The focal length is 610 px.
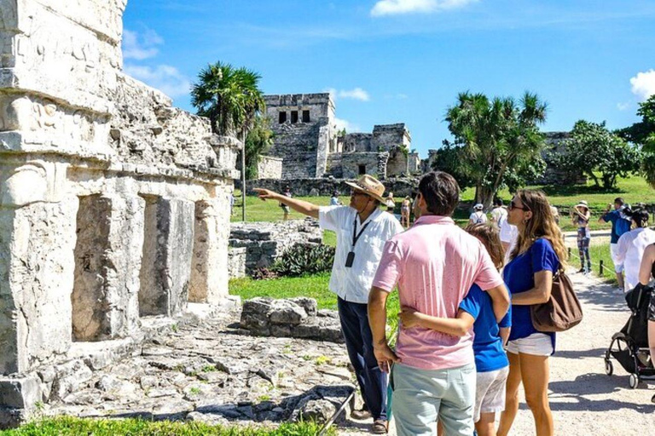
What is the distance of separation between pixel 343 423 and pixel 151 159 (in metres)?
4.39

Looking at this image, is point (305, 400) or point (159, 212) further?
point (159, 212)

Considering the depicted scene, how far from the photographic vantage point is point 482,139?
28.3m

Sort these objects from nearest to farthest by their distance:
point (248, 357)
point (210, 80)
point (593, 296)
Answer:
point (248, 357) → point (593, 296) → point (210, 80)

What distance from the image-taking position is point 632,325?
19.9ft

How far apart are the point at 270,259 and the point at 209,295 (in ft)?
22.0

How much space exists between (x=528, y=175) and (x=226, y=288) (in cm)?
2531

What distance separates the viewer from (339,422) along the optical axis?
511cm

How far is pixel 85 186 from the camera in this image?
6238 millimetres

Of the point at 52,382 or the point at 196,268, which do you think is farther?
the point at 196,268

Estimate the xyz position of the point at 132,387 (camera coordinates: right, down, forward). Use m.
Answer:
(-1.87, 1.62, 5.88)

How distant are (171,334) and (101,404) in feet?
7.54

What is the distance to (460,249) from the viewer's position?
126 inches

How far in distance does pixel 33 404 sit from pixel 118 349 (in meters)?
1.47

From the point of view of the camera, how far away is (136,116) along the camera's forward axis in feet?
25.2

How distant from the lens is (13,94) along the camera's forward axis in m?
5.12

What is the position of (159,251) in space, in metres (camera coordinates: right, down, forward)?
(-2.14, 0.43, 7.85)

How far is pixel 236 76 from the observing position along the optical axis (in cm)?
2211

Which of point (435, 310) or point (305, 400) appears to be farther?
point (305, 400)

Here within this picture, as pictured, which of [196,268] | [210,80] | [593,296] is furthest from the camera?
[210,80]

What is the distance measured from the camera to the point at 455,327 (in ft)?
10.4

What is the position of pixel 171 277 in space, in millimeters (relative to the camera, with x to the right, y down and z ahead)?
(-2023, 770, 7984)

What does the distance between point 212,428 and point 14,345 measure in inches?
75.9
